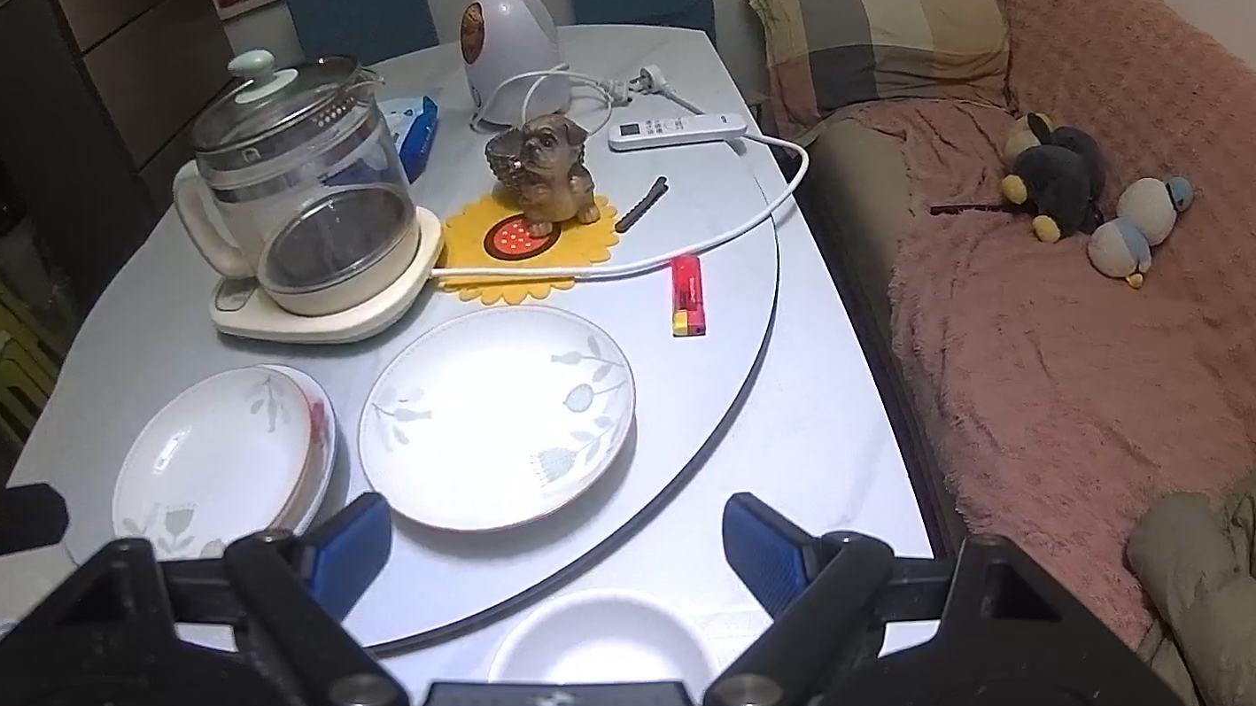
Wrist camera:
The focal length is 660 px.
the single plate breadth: 0.187 m
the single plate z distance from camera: 0.449 m
